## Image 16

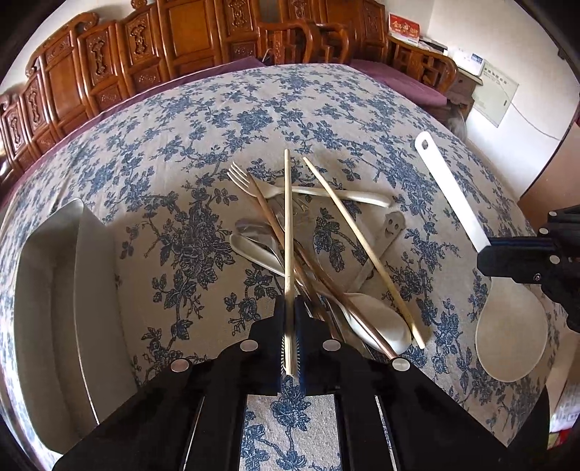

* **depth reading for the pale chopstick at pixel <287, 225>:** 154 millimeters
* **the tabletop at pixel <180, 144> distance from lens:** 238 millimeters
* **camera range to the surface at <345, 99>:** 314 millimeters
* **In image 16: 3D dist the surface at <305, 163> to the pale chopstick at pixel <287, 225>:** 97 millimeters
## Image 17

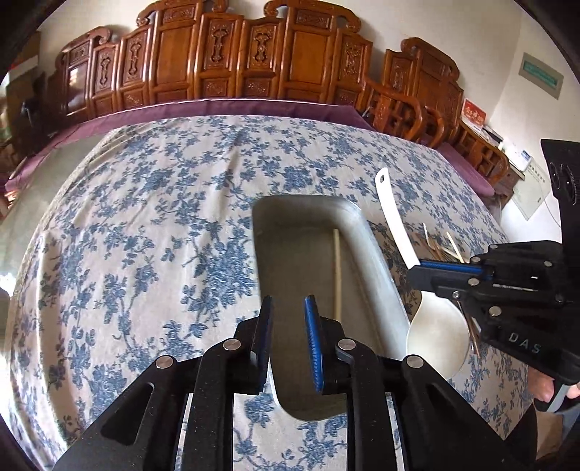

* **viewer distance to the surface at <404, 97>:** 655 millimeters
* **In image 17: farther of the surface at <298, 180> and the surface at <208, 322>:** the surface at <298, 180>
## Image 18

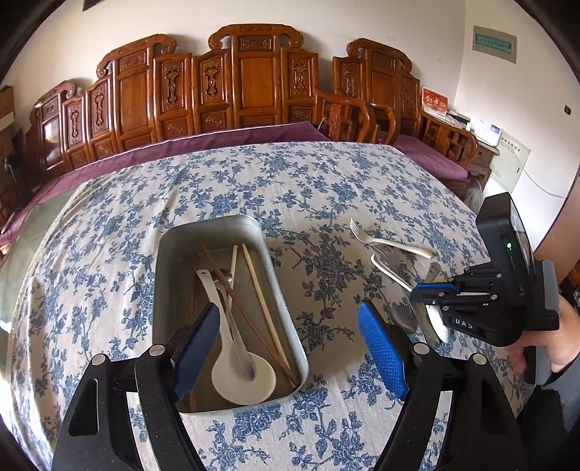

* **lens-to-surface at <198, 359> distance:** 81 millimeters
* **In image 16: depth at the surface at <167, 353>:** 126 millimeters
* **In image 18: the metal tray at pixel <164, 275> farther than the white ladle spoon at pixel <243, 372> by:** 41 millimeters
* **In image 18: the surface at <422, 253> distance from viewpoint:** 304 millimeters
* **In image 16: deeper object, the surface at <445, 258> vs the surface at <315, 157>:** the surface at <315, 157>
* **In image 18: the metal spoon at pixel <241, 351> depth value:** 189 millimeters
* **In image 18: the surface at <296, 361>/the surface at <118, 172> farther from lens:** the surface at <118, 172>
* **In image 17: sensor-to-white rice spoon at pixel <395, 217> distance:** 145 millimeters
